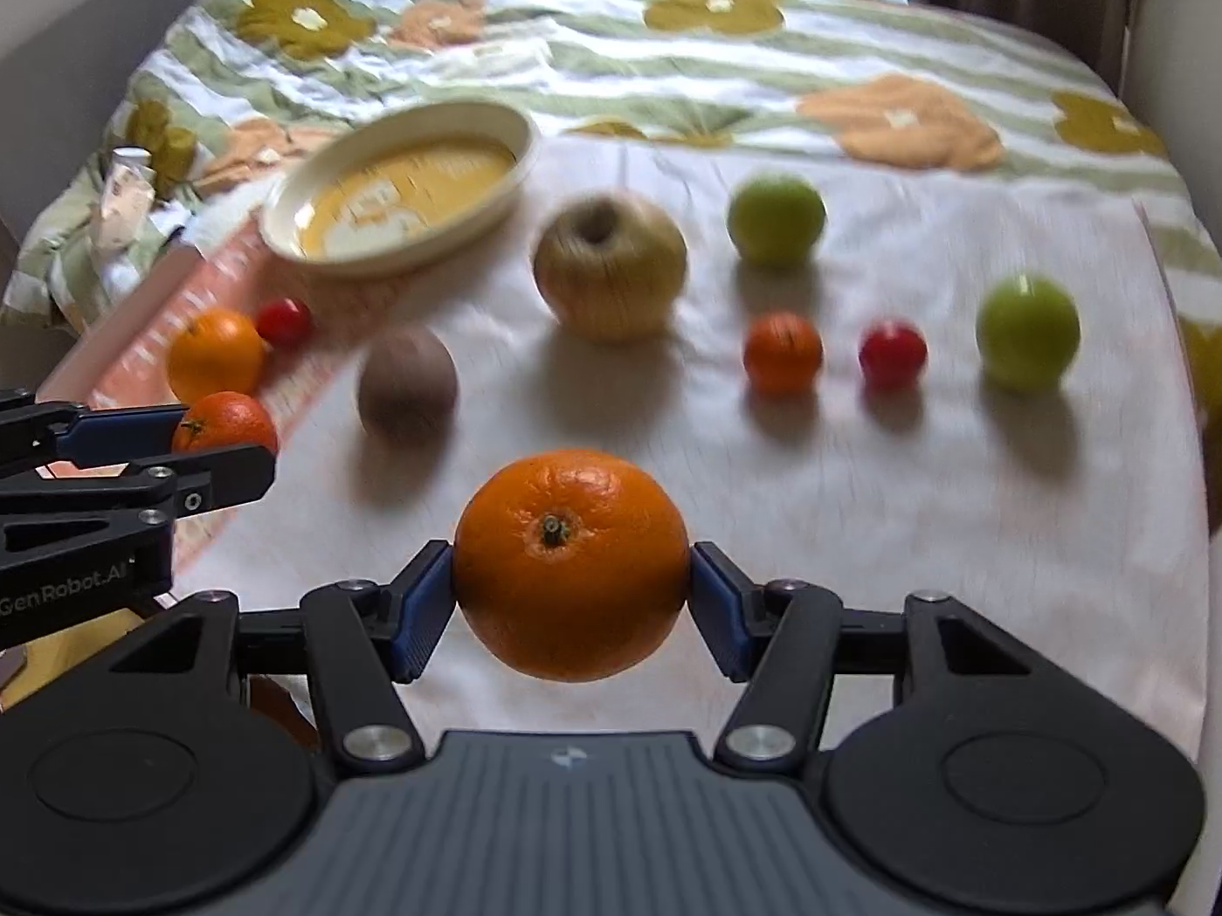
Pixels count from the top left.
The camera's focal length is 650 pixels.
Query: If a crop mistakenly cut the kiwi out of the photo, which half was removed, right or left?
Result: Left
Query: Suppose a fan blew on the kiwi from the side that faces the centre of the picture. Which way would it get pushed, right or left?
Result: Left
